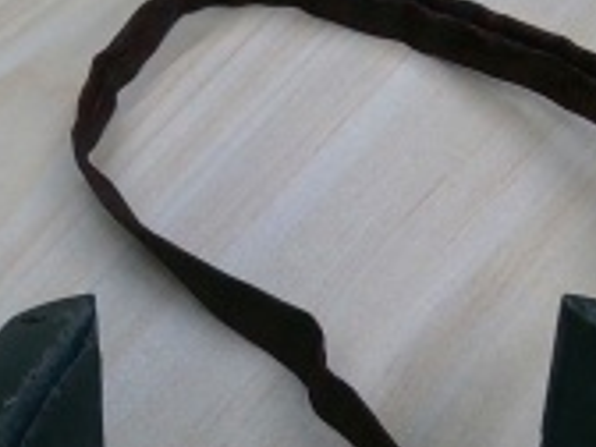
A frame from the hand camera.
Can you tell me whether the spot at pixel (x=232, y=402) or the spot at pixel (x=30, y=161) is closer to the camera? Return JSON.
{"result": "spot at pixel (x=232, y=402)"}

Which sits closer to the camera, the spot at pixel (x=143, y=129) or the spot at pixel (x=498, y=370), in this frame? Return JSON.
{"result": "spot at pixel (x=498, y=370)"}

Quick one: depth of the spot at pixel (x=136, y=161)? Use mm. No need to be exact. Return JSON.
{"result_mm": 168}

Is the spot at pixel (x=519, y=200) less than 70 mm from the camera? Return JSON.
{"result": false}

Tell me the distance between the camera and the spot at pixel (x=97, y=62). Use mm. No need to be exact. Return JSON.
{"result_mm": 173}

